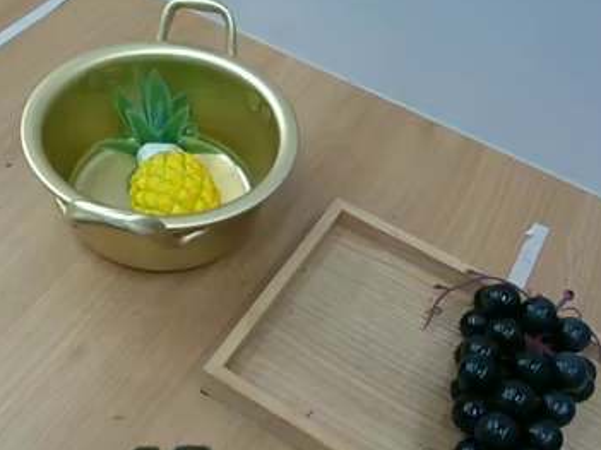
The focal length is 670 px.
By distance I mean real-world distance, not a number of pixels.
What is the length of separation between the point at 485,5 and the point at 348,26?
0.109 m

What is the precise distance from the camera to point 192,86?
0.467 m

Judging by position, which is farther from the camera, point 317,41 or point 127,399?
point 317,41

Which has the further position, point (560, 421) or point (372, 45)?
point (372, 45)

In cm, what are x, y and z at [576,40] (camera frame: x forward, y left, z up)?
(46.9, -18.1, 12.1)

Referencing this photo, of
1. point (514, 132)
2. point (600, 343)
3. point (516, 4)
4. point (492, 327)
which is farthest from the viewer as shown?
point (514, 132)

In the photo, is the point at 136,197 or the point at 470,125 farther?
the point at 470,125

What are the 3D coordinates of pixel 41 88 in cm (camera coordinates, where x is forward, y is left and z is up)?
(41.1, 16.1, 8.5)

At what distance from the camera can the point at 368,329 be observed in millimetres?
404

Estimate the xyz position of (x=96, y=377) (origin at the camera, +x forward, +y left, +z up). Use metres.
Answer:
(0.362, 0.116, -0.086)

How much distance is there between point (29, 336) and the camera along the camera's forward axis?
37.2 centimetres

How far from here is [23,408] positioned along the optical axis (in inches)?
13.50

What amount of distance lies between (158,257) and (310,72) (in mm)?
254

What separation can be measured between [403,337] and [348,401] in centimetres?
5.8

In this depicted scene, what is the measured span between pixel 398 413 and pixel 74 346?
7.48 inches

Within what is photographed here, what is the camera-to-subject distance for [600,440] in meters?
0.381

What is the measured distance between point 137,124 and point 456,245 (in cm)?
23.1

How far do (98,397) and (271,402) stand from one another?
0.097m

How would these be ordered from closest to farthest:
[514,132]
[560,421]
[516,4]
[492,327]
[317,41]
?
1. [560,421]
2. [492,327]
3. [516,4]
4. [514,132]
5. [317,41]

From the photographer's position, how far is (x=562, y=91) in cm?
49.5

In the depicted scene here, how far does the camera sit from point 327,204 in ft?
1.575

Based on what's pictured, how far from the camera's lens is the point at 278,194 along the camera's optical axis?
0.478 meters

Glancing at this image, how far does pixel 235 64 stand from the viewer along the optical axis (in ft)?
1.488
